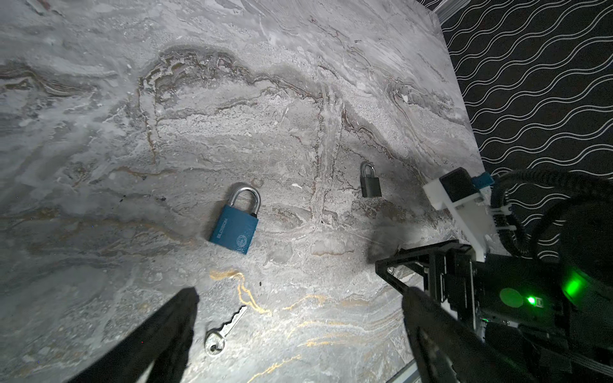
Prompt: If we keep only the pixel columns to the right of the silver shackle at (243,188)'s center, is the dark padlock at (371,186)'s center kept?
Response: yes

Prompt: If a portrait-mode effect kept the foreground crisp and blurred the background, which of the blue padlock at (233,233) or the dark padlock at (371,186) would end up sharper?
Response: the blue padlock

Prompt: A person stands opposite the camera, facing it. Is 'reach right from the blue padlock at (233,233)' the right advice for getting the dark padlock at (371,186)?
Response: no

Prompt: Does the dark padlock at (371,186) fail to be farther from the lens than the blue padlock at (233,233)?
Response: no

